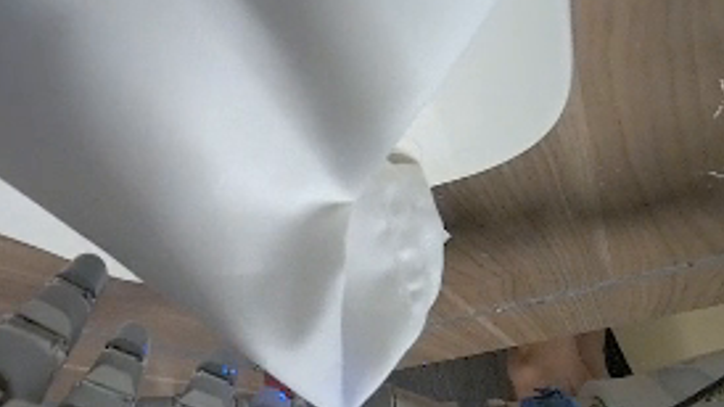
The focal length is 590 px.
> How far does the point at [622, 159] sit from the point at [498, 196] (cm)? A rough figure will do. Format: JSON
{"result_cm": 6}
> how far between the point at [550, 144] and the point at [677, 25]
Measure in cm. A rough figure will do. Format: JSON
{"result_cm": 7}
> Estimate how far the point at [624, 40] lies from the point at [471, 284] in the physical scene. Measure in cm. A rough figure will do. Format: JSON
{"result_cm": 27}
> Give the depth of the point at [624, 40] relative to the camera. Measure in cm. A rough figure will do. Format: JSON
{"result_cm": 25}
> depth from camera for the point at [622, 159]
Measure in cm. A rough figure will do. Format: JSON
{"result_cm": 34}
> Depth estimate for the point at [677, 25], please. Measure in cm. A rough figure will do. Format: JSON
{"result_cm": 25}
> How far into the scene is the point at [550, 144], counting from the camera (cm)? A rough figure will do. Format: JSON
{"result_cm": 31}
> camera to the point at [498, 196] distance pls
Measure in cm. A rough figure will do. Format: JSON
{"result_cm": 35}
